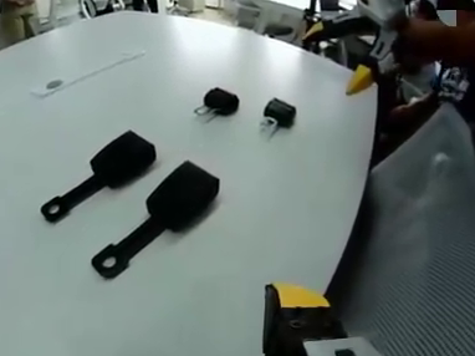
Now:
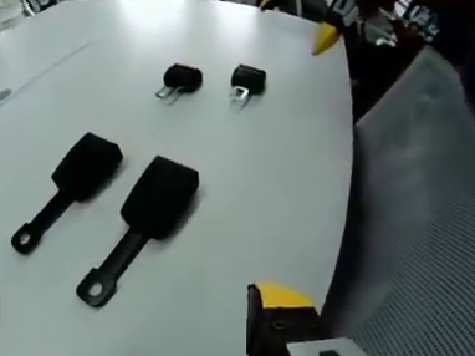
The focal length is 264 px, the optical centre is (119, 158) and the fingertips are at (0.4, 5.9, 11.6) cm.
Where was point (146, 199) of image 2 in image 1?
[169, 195]
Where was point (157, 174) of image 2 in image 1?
[183, 176]
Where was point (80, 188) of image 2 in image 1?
[113, 176]
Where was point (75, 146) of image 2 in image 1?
[115, 139]
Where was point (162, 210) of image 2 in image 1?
[182, 207]
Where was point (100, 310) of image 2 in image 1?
[111, 281]
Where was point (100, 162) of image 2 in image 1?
[135, 157]
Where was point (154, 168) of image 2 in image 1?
[182, 170]
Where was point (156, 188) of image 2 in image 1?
[180, 187]
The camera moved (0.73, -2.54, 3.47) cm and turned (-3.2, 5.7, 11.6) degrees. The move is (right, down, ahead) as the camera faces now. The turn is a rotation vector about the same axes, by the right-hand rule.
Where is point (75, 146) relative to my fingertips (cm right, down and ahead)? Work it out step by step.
Match in image 1: (115, 139)
Lens distortion: small
With the camera's turn undone = (115, 139) rotated by (3.2, -5.7, -11.6) degrees = (83, 128)
Shift in y = 128 - 146 = -18 px
Pixels from centre = 128 - 158 = -30 px
Depth = (focal length * move down - pixels from centre * move ahead) / shift = (264 * (-2.54) - (-30) * 3.47) / (-18) = (-670.56 - (-104.1)) / (-18) = -566.46 / (-18) = 31.5 cm
Right of the camera = (x - centre x) * depth / focal length = (75 - 119) * 31.5 / 264 = -5.2 cm
Down from the camera = (y - centre y) * depth / focal length = (146 - 158) * 31.5 / 264 = -1.4 cm
Offset = (right, down, depth) - fingertips = (-5.2, -1.4, 31.5) - (0.4, 5.9, 11.6) = (-5.6, -7.3, 19.9) cm
Would closing now pinch that exact spot? no
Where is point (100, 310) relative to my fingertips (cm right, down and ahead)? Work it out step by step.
Match in image 1: (111, 281)
Lens distortion: too large to triangulate
Depth ~ 20.3 cm
Right of the camera ~ -1.7 cm
Down from the camera ~ 13.2 cm
Offset = (right, down, depth) - fingertips = (-1.7, 13.2, 20.3) - (0.4, 5.9, 11.6) = (-2.1, 7.3, 8.7) cm
Would closing now pinch that exact spot? no
